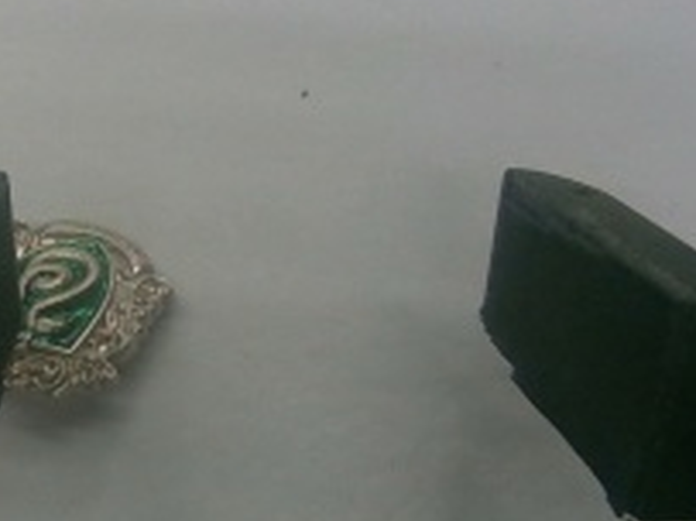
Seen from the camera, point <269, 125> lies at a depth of 14.0cm.
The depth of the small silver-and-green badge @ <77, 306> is 11.2cm.
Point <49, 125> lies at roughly 13.7cm from the camera.
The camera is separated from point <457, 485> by 11.6cm.
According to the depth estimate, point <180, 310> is 12.3cm from the camera.
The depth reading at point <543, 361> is 9.5cm.
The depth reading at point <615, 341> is 8.3cm.
